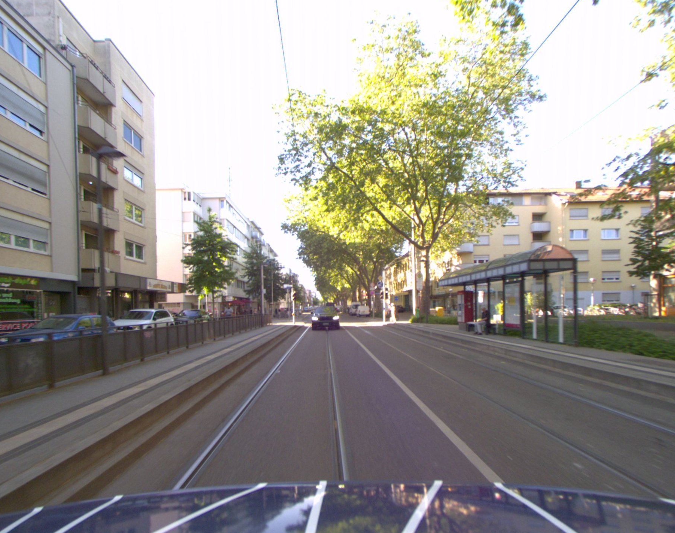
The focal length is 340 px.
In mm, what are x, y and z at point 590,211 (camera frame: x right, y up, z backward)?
(31941, 6731, -46045)

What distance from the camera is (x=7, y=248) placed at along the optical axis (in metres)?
14.3

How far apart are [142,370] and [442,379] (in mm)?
7072

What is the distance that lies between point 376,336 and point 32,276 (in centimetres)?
1688

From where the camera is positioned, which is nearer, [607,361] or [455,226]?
[607,361]

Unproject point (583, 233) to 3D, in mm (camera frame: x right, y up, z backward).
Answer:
(31189, 3965, -45706)

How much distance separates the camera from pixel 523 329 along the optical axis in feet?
40.7

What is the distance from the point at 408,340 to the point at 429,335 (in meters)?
1.10

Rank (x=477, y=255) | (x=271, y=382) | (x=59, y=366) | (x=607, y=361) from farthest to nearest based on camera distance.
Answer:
(x=477, y=255) > (x=607, y=361) > (x=271, y=382) > (x=59, y=366)

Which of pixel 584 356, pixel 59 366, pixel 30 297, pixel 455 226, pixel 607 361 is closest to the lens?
pixel 59 366

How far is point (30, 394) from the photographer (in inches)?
194

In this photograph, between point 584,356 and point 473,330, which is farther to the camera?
point 473,330

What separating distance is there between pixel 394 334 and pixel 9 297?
18692mm

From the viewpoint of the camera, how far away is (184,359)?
30.2ft

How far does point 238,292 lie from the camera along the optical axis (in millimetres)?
52199

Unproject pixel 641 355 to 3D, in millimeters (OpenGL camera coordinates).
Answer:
(7488, -2233, -8534)

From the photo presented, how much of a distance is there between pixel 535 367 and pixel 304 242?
47558 mm

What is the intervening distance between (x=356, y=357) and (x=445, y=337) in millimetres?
5015

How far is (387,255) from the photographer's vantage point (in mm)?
53928

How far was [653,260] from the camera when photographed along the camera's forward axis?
19.1 metres

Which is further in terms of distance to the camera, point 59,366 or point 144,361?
point 144,361

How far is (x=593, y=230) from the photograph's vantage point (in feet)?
150

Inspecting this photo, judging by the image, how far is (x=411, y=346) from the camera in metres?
14.0
